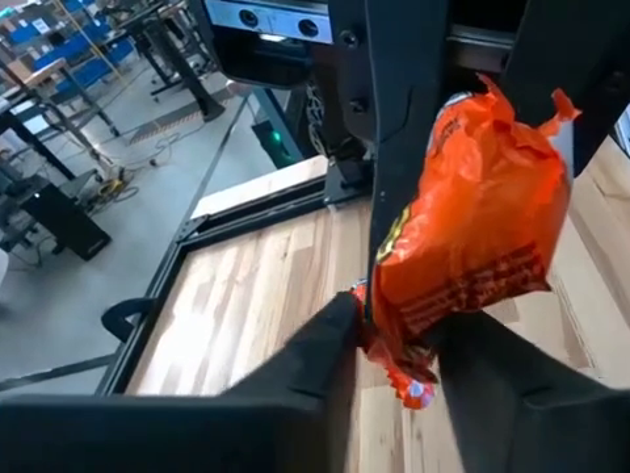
> Point (290, 313) — depth? (in m)
It's 0.59 m away.
> Along the camera's optical axis, how much farther is point (51, 21) than the candy at (474, 225)? (in m)
About 4.82 m.
> Judge whether point (105, 204) lies more than 8 m away from the camera. Yes or no?
No.
> What depth does the camera see point (152, 199) at? (in m)
3.76 m.
> What is the distance between the camera and point (278, 162)? (in m)
It's 2.35 m away.
> Order point (277, 150) and point (355, 419) by distance to the camera: which is closest?
point (355, 419)
